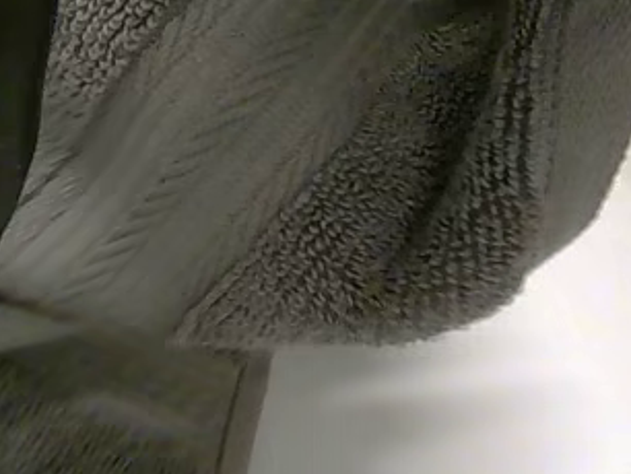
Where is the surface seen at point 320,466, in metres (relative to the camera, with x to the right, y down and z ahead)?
(0.003, 0.086, 0.313)

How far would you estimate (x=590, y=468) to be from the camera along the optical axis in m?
0.37

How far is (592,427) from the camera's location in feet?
1.26

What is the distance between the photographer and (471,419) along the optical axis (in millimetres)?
357

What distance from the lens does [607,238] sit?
0.49 metres

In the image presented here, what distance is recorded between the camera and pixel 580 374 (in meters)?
0.41

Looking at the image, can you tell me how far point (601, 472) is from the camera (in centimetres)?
36.8

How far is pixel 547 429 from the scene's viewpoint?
0.37 m

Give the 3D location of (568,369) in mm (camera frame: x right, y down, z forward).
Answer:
(127, 67, 403)

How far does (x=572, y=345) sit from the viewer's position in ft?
1.37

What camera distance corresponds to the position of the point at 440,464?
1.099ft
